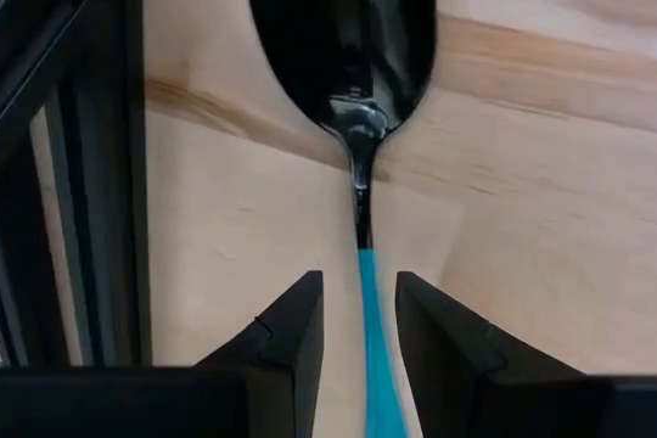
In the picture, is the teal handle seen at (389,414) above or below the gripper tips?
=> below
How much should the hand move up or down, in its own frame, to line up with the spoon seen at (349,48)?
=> up by 63 millimetres
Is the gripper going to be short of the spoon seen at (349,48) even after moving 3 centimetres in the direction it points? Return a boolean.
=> false
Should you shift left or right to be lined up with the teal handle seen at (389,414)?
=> right
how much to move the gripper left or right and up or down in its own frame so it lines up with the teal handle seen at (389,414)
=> right by 15 millimetres, then down by 71 millimetres
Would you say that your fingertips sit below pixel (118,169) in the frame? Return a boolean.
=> true
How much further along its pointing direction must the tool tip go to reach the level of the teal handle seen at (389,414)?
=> 25 millimetres
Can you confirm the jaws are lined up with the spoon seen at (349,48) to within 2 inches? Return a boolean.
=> false
